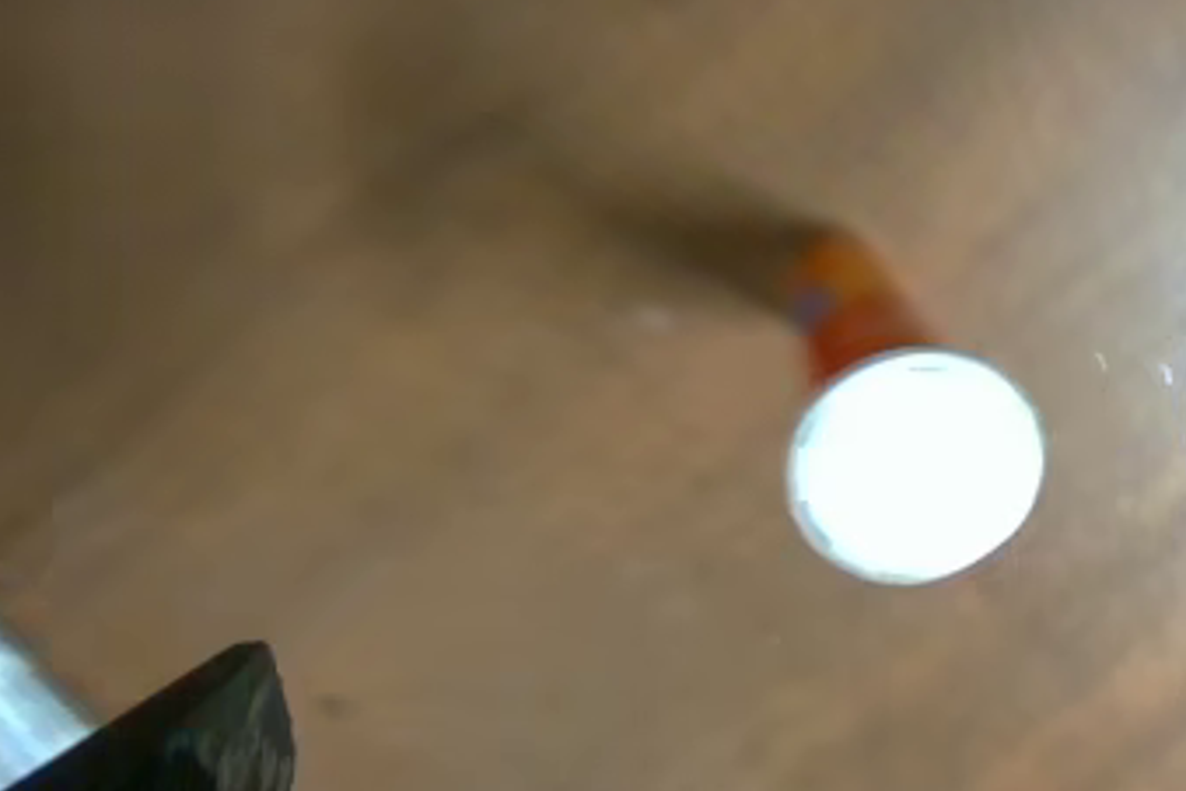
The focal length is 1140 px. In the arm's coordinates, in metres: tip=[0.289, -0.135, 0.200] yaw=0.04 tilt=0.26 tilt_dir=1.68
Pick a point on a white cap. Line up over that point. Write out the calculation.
White cap: pixel (914, 463)
Going straight down, the gripper lands at: (732, 285)
Gap right in the picture ≈ 0.027 m
Gap up in the picture ≈ -0.002 m
Picture right, in the arm's axes = (cos(yaw), sin(yaw)) = (cos(0.04), sin(0.04)) = (0.999, 0.040)
Picture up, in the arm's axes = (-sin(yaw), cos(yaw)) = (-0.040, 0.999)
Move = gap right × picture right + gap up × picture up = 0.027 × (0.999, 0.040) + (-0.002) × (-0.040, 0.999) = (0.027, -0.001) m
New position = tip + move = (0.289, -0.135) + (0.027, -0.001) = (0.316, -0.136) m
Distance to move = √(0.027² + (-0.001)²) = 0.027 m
Lined up already (within 0.02 m)? 0.027 ≥ 0.02, so no
